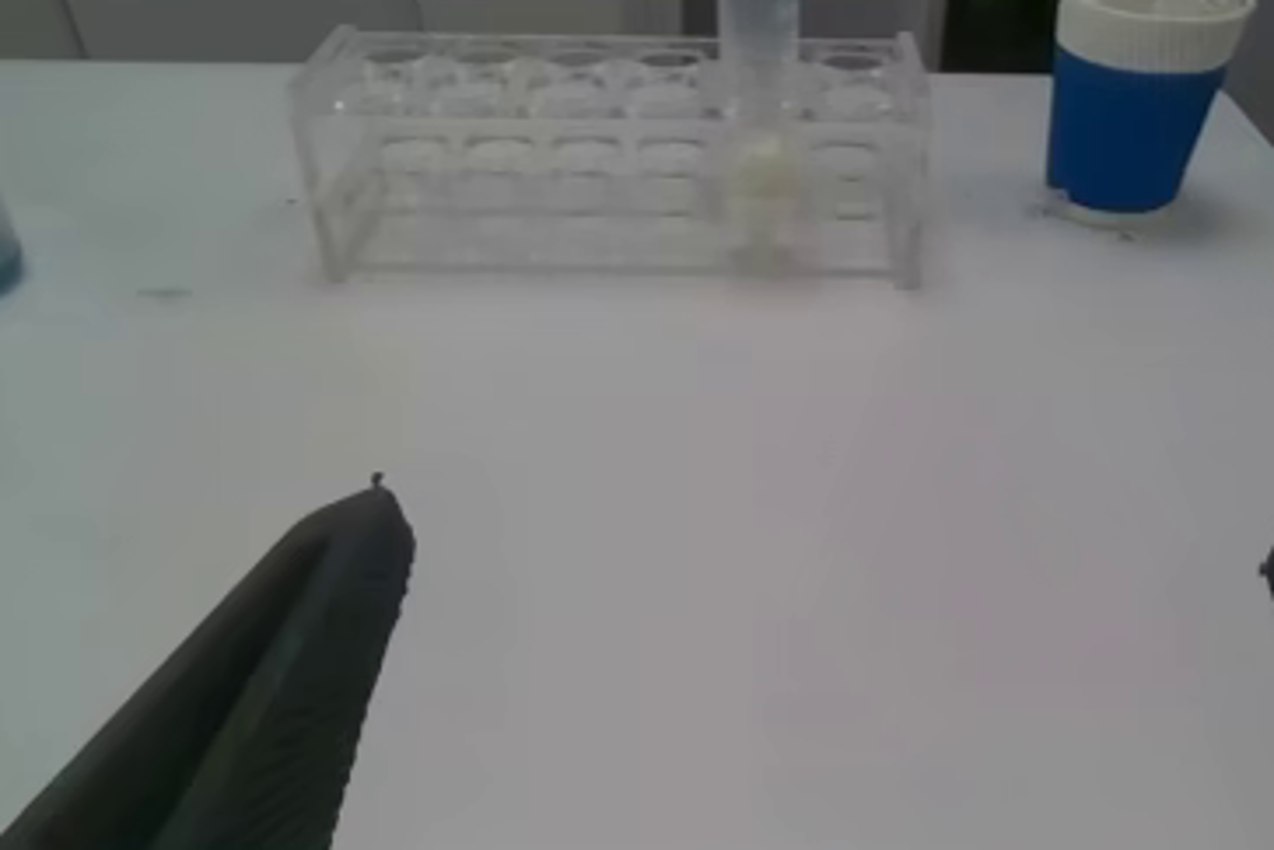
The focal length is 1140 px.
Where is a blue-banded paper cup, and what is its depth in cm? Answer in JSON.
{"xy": [1153, 15], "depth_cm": 43.5}
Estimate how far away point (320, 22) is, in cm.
127.8
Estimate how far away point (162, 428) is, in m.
0.379
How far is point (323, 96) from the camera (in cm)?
42.7
